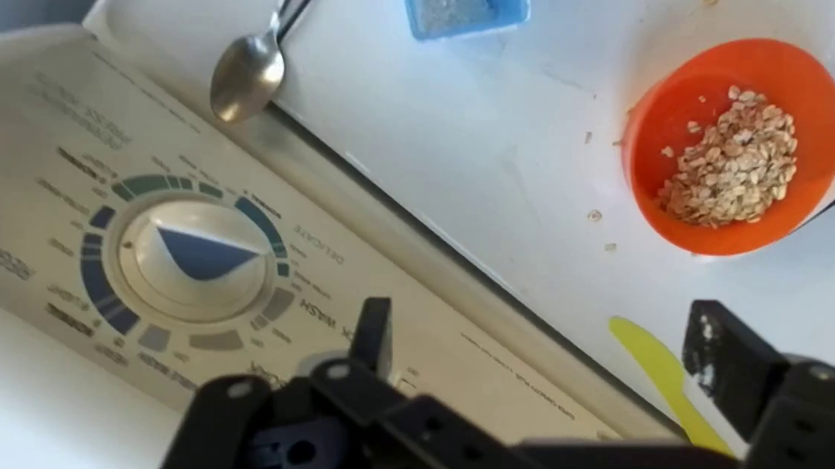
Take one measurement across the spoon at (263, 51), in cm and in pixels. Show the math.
Real size ≈ 2.9 cm
Edge pixels: (237, 38), (284, 62)
Apparent size = √((284 − 237)² + (62 − 38)²) = 53 px
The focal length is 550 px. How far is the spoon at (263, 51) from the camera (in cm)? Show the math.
Depth = focal length × real size ÷ apparent size = 550 × 2.9 ÷ 53 = 30.1 cm
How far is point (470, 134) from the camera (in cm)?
34.2
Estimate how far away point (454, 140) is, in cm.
34.3
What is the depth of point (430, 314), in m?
0.323
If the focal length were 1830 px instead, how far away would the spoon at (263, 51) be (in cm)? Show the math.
Depth = focal length × real size ÷ apparent size = 1830 × 2.9 ÷ 53 = 100.1 cm
